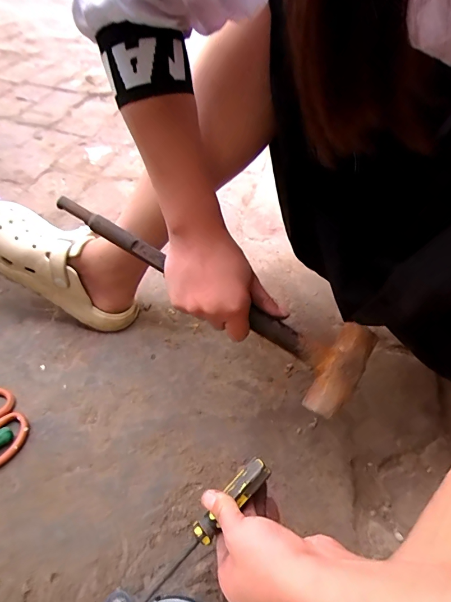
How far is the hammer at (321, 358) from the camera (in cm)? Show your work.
Opposite edges: (57, 205), (376, 345)
Actual span across the line of sight ~ 38.2 cm
Span in the image = sqrt((376 - 57)**2 + (345 - 205)**2) = 348 px
Focal length ~ 370 px
Depth = focal length * actual span / span in the image = 370 * 38.2 / 348 = 40.6 cm
